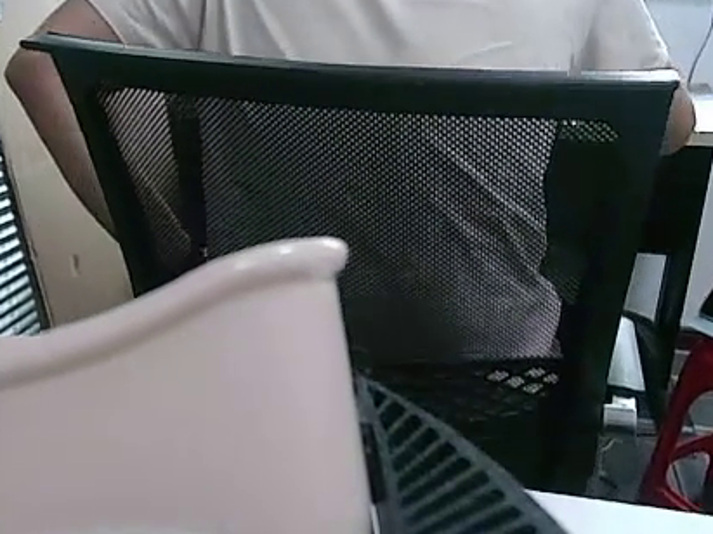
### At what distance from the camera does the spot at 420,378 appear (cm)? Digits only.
67.1

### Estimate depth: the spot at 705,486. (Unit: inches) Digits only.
59.2

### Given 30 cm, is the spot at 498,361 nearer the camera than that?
No.

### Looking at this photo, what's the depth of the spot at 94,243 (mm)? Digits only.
1254

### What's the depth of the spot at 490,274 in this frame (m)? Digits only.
0.604

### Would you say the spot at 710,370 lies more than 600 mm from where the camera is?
Yes.

